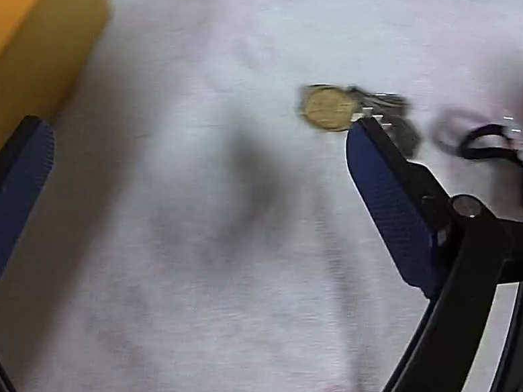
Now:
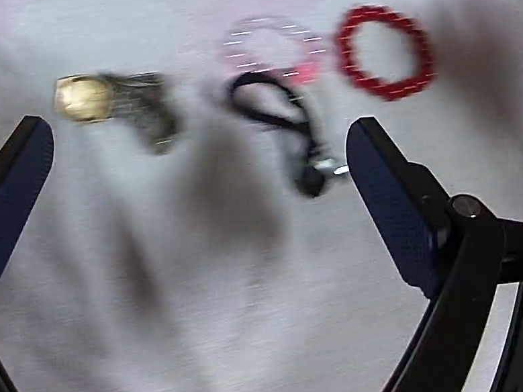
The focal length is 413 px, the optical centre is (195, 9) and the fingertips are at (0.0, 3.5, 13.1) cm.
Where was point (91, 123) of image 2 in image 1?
[332, 132]
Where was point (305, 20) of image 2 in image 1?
[509, 69]
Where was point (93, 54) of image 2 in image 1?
[336, 66]
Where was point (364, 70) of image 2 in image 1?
out of view
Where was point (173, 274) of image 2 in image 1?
[389, 284]
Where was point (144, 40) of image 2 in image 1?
[382, 62]
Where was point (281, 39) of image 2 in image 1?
[492, 84]
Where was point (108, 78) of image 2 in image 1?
[355, 93]
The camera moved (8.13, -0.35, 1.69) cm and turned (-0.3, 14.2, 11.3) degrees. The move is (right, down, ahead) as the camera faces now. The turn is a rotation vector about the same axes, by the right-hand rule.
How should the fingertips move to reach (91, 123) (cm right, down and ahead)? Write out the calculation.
Same point in image 1: (332, 132)
Lens distortion: too large to triangulate
Estimated depth ≈ 18.4 cm
Right of the camera ≈ -4.9 cm
Down from the camera ≈ 5.3 cm
From the fingertips = (right, down, depth) - fingertips = (-4.9, 5.3, 18.4) - (0.0, 3.5, 13.1) = (-4.9, 1.8, 5.3) cm
Between the fingers? no
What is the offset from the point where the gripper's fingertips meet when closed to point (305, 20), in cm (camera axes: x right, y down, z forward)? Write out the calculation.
Same point in image 1: (509, 69)
Lens distortion: too large to triangulate
Estimated depth ≈ 22.5 cm
Right of the camera = (x - centre x) * depth / focal length = (305 - 195) * 22.5 / 413 = 6.0 cm
Down from the camera = (y - centre y) * depth / focal length = (20 - 9) * 22.5 / 413 = 0.6 cm
From the fingertips = (right, down, depth) - fingertips = (6.0, 0.6, 22.5) - (0.0, 3.5, 13.1) = (6.0, -2.9, 9.4) cm
Between the fingers? no
